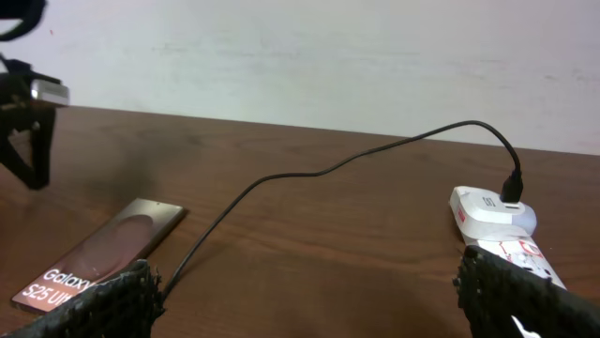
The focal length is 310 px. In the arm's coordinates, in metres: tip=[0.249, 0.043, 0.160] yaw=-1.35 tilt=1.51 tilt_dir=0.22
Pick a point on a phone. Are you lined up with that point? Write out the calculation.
Phone: at (129, 235)
Where the gripper would land if lowered vertically: below the image
Gap right in the image ≈ -0.190 m
Gap up in the image ≈ 0.200 m
Image right, in the arm's axes = (cos(yaw), sin(yaw)) = (cos(-1.35), sin(-1.35)) = (0.219, -0.976)
Image up, in the arm's axes = (-sin(yaw), cos(yaw)) = (0.976, 0.219)
Move = gap right × image right + gap up × image up = -0.190 × (0.219, -0.976) + 0.200 × (0.976, 0.219) = (0.154, 0.229) m
Goal = tip + move = (0.249, 0.043) + (0.154, 0.229) = (0.403, 0.272) m
Distance to move = √(0.154² + 0.229²) = 0.276 m
Lined up (within 0.02 m)? 0.276 ≥ 0.02, so no
